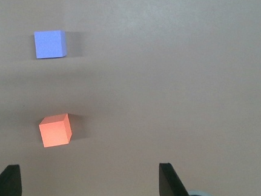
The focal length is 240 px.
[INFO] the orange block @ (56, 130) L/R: left
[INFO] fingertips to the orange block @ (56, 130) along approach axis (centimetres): 39.8
